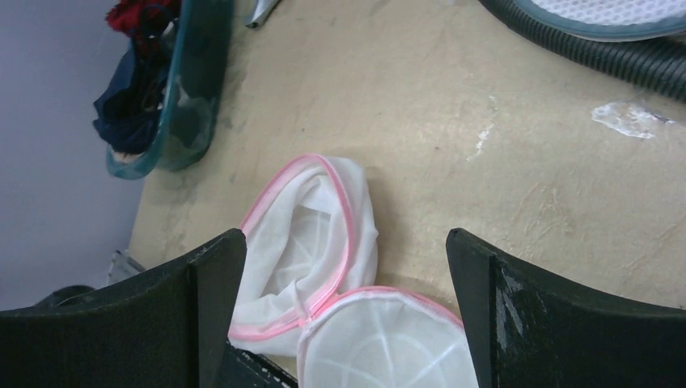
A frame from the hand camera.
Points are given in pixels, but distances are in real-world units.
distance from point (93, 183) to point (513, 162)?
29.4 in

For my depth test, please say which of point (170, 66) and point (513, 162) is the farther object.
point (170, 66)

Point (60, 219): more than 10 in from the lens or not?
yes

Would you say point (476, 160) or point (31, 128) is farther from the camera?
point (31, 128)

Which lies at a shorter distance from the camera: point (93, 183) or point (440, 51)?
point (440, 51)

distance from point (60, 219) to point (440, 51)?
28.5 in

